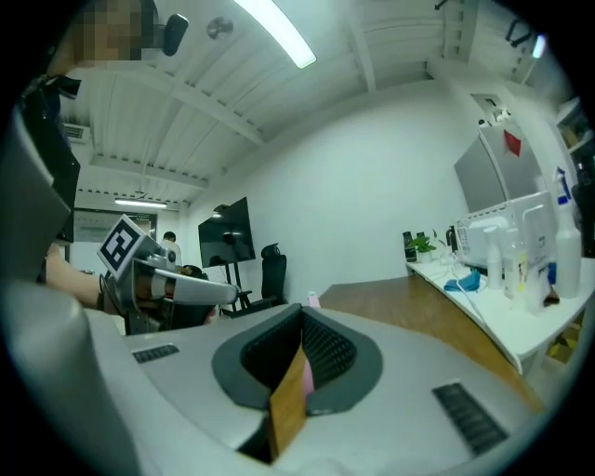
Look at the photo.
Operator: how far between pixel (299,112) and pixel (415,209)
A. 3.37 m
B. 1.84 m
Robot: B.
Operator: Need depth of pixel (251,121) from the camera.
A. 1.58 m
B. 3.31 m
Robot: A.
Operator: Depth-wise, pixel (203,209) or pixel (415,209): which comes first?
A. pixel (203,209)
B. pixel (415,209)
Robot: B.
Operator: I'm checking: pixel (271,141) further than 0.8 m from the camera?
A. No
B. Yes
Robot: B.
